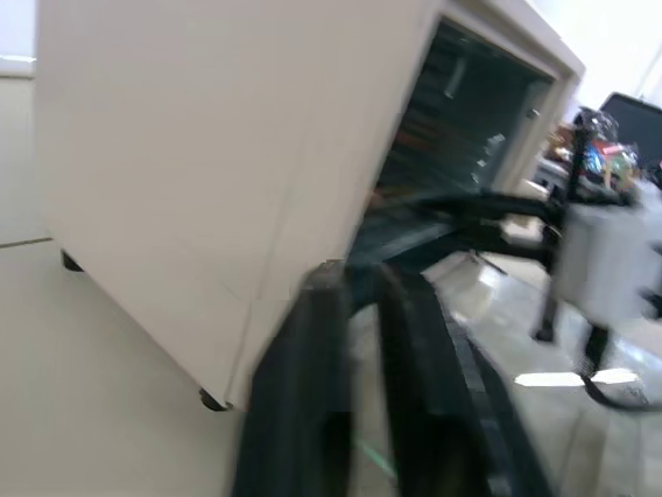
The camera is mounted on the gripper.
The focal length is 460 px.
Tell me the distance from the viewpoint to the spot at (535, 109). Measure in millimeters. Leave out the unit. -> 325
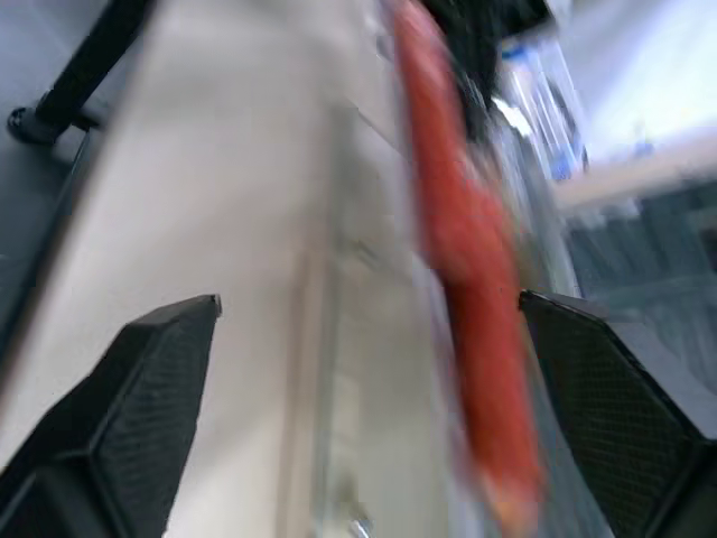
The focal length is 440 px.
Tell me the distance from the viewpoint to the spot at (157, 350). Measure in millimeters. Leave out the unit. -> 71
